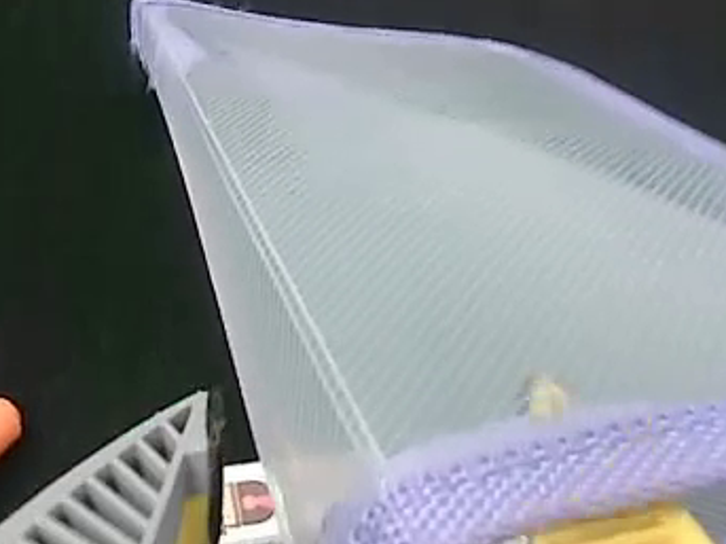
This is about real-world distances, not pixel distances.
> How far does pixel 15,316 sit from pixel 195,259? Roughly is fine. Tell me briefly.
Somewhere around 5 centimetres.
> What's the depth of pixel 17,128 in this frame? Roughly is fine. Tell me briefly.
Roughly 28 centimetres.
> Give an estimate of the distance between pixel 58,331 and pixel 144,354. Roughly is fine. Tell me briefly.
2 centimetres
